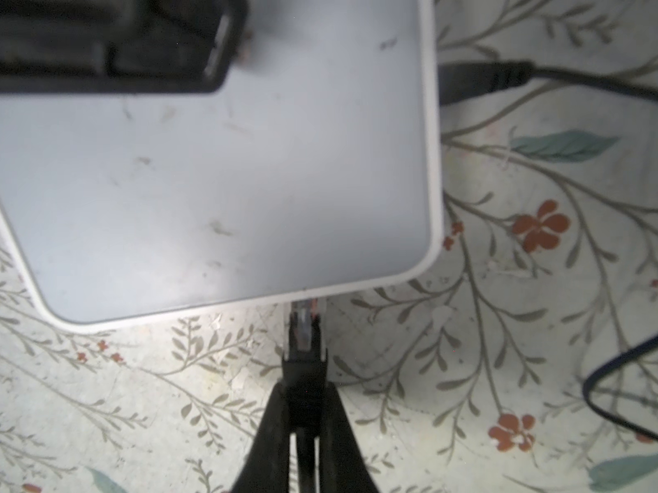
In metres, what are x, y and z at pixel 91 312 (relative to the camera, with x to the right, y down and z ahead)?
(-0.064, 0.017, 0.070)

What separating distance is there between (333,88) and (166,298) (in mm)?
62

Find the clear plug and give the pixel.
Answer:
(304, 327)

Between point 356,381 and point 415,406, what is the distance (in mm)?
25

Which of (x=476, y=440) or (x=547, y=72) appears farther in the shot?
(x=476, y=440)

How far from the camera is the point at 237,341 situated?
0.317 ft

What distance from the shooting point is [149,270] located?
0.218 feet

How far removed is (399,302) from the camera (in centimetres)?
9.5

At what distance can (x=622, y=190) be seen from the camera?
88 millimetres

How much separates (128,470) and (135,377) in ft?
0.15

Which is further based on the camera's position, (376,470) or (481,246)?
(376,470)

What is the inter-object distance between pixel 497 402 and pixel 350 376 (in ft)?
0.18

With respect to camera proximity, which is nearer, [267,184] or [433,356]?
[267,184]

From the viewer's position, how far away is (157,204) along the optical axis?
0.06m

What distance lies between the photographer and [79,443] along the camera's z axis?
10.7 cm

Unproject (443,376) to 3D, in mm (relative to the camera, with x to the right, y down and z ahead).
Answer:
(41, 44, 105)

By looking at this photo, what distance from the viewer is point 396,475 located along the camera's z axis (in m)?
0.12

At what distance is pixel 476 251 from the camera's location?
91 millimetres
